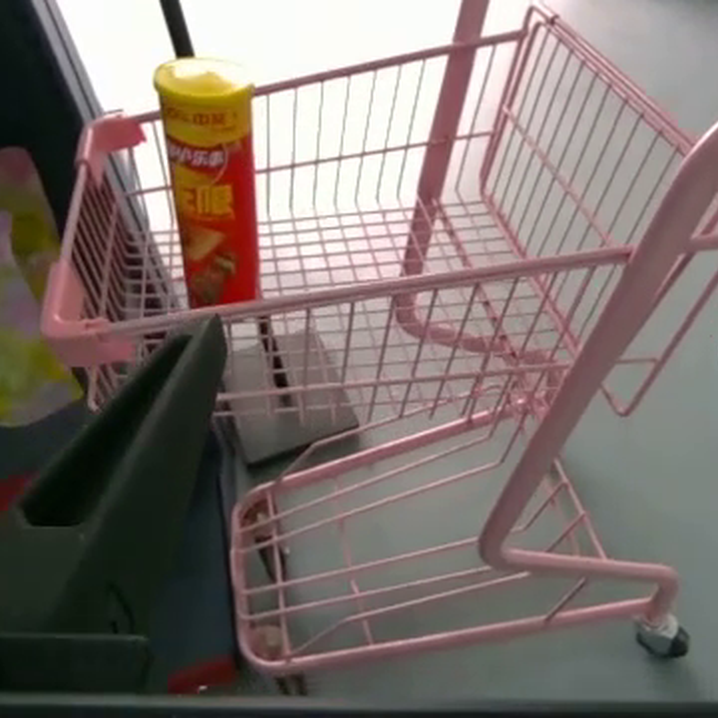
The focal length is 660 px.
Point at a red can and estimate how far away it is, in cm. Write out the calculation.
Position in the image: (208, 184)
Endpoints: (172, 185), (254, 172)
Apparent size = √((254 − 172)² + (185 − 172)²) = 83 px
Actual size ≈ 6.2 cm
Depth = focal length × actual size / apparent size = 660 × 6.2 / 83 = 49.3 cm
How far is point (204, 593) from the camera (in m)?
0.91
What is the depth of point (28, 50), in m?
0.57
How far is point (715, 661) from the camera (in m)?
0.97
